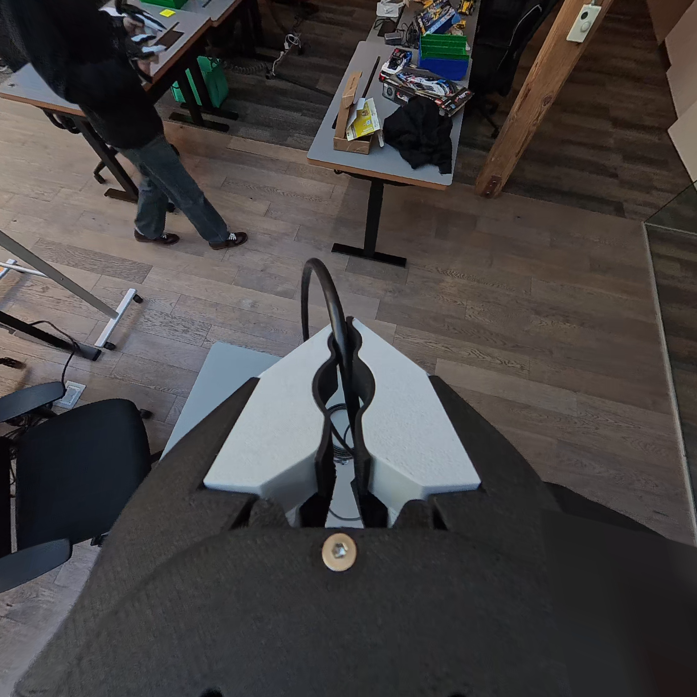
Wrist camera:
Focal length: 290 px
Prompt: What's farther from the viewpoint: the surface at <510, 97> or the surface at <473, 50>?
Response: the surface at <510, 97>

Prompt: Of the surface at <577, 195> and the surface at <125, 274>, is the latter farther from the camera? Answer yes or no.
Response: no

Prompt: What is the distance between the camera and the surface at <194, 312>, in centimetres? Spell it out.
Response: one hundred ninety-nine centimetres

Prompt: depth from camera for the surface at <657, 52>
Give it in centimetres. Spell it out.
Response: three hundred fifty-three centimetres

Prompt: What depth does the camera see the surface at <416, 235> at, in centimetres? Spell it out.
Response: two hundred thirty centimetres

